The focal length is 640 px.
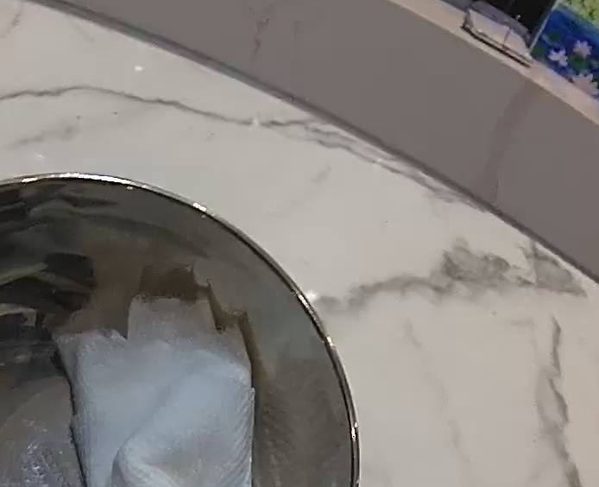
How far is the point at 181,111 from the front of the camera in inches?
15.66

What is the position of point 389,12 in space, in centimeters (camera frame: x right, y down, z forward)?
(19.7, -47.7, 126.7)

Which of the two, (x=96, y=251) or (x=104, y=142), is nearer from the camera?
(x=96, y=251)

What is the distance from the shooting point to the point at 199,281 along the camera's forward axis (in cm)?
14.9

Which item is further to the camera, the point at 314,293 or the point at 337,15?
the point at 337,15

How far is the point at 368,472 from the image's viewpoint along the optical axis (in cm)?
24.5

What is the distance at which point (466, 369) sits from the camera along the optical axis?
1.040 ft

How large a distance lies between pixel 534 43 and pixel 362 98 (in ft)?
1.467

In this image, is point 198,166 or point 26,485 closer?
point 26,485

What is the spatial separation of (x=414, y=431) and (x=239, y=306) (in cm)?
15.3

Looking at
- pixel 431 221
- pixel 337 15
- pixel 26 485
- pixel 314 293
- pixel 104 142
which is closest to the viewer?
pixel 26 485

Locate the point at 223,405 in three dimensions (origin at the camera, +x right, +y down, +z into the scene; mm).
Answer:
(-17, 37, 143)

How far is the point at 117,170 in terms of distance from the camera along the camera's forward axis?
0.330 meters

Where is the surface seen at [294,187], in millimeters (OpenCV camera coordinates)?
(-2, -32, 378)

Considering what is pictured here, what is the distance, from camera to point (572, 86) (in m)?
1.358

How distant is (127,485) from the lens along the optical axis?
132 millimetres

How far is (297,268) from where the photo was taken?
0.322 meters

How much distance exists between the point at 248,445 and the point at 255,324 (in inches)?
1.10

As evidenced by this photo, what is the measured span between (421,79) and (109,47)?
3.230 feet

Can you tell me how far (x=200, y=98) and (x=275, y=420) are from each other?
1.027 feet

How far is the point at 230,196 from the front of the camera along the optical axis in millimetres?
346

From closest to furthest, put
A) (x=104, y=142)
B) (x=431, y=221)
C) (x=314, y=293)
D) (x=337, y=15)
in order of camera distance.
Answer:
1. (x=314, y=293)
2. (x=104, y=142)
3. (x=431, y=221)
4. (x=337, y=15)
